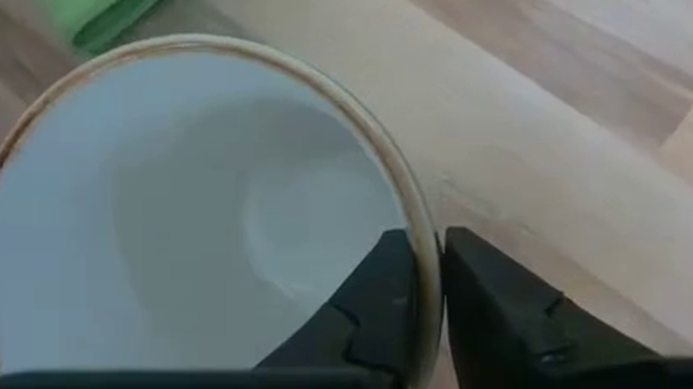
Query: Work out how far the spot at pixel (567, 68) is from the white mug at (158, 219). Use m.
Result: 0.142
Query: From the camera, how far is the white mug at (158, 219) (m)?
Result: 0.151
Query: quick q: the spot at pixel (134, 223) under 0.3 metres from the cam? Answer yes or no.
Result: yes
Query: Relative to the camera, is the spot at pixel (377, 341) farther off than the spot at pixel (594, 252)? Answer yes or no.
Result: no
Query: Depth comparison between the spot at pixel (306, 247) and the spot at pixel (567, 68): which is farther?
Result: spot at pixel (567, 68)
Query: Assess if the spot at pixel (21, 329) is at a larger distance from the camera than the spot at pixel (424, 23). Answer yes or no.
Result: no
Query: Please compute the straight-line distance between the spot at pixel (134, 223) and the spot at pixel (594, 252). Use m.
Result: 0.149
